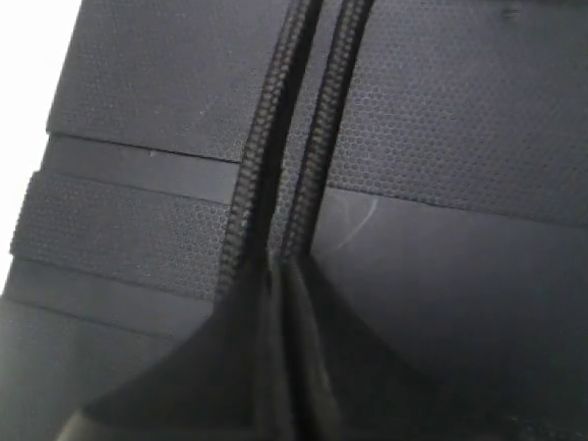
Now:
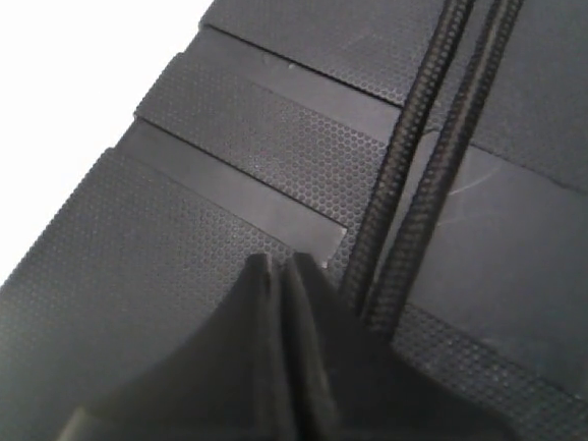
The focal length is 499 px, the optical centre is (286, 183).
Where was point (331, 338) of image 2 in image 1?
on the gripper
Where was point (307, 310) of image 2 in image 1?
on the gripper
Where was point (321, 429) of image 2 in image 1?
on the gripper
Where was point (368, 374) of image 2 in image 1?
on the gripper
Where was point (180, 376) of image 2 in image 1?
on the gripper
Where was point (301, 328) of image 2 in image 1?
on the gripper
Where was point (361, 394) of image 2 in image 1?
on the gripper
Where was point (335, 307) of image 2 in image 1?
on the gripper
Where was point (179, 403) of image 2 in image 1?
on the gripper
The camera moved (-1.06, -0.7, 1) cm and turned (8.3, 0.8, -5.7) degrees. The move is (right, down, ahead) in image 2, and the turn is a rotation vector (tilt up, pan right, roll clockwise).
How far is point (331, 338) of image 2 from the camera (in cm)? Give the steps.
In image 1: it moves with the camera, so can't triangulate
Depth by eye ≈ 7.9 cm
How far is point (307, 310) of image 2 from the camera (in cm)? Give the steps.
In image 1: it moves with the camera, so can't triangulate
Depth by eye ≈ 8.9 cm
